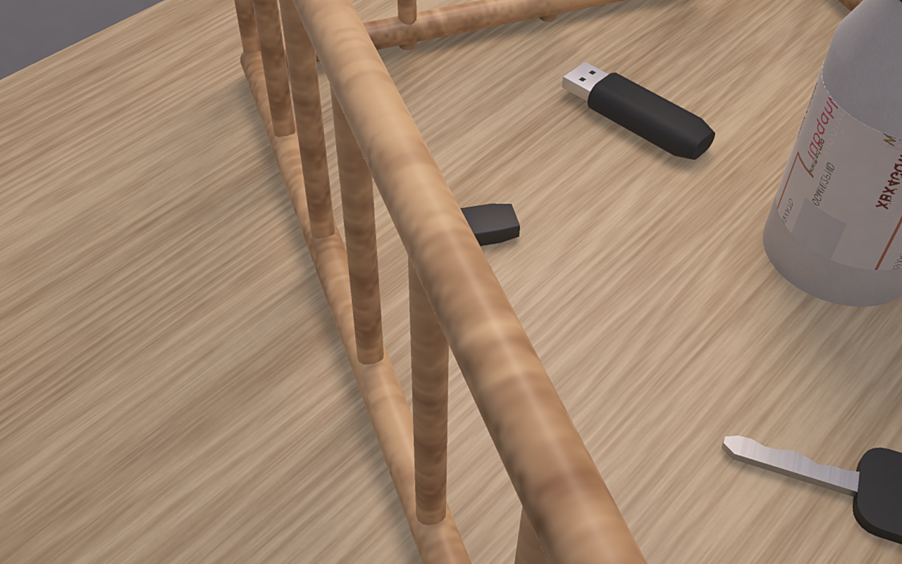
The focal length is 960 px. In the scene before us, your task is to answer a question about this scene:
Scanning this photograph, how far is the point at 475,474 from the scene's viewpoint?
227mm

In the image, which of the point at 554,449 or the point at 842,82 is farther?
the point at 842,82

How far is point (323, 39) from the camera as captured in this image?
167 mm

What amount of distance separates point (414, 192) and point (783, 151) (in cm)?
20.2

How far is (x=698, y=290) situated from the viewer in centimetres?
26.6

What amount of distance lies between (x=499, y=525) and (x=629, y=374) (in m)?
0.055

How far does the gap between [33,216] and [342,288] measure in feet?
0.335

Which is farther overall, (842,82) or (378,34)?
(378,34)

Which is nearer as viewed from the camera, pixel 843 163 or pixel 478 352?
pixel 478 352

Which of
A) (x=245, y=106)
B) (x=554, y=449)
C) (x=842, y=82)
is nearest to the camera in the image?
(x=554, y=449)

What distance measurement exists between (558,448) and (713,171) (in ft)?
0.681

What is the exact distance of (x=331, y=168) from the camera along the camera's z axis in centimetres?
29.8

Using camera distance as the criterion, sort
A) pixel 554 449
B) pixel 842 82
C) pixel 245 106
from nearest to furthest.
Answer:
pixel 554 449 → pixel 842 82 → pixel 245 106

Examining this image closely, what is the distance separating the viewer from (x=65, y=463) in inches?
8.95

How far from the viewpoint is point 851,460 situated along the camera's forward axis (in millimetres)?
230

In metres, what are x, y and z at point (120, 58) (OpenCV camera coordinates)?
(-0.115, -0.078, 0.334)

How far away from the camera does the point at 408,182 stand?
14.0cm

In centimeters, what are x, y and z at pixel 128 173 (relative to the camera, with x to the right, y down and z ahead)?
(-9.9, -3.3, 29.5)

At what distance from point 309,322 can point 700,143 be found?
0.132 m

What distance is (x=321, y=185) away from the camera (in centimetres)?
24.8

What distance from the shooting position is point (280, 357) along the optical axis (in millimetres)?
249

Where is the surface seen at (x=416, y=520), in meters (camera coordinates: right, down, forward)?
(-0.007, 0.052, 0.208)

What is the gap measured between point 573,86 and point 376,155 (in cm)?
18.3
